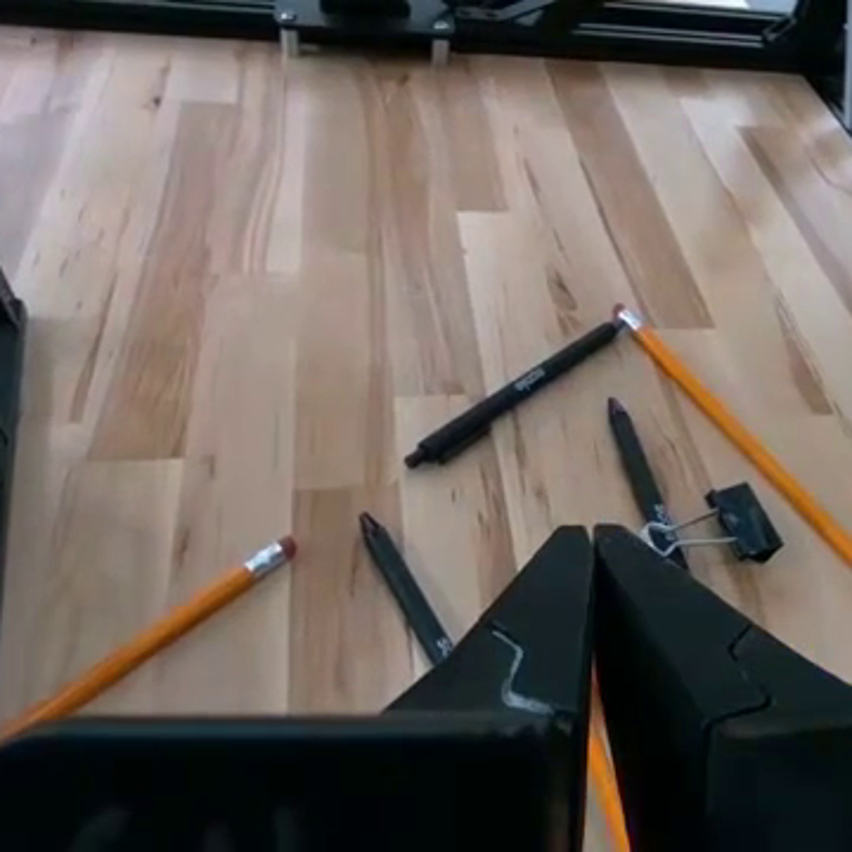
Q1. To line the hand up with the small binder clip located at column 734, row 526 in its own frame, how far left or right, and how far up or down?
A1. Right by 2.9in, then down by 3.6in.

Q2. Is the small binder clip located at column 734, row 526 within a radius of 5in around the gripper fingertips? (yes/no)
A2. No.

